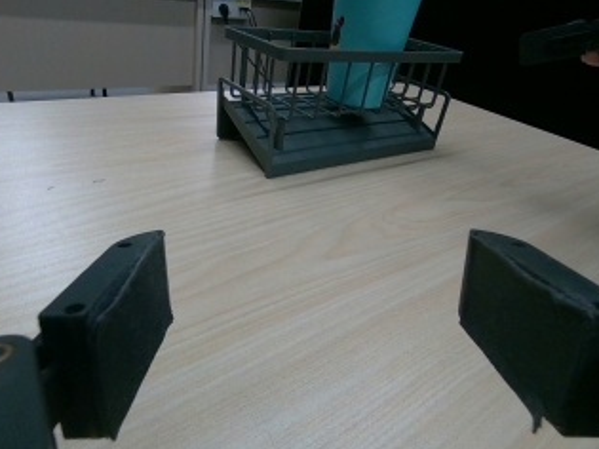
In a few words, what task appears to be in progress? Handling a cup at a dish rack
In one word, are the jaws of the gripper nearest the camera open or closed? Open
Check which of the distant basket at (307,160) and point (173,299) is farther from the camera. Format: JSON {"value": "distant basket at (307,160)"}
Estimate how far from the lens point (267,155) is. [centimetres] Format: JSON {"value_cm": 34.3}
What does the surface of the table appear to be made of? The tabletop appears to be made of light-coloured wood or a wood-effect laminate.
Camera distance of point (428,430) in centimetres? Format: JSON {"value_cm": 17.1}
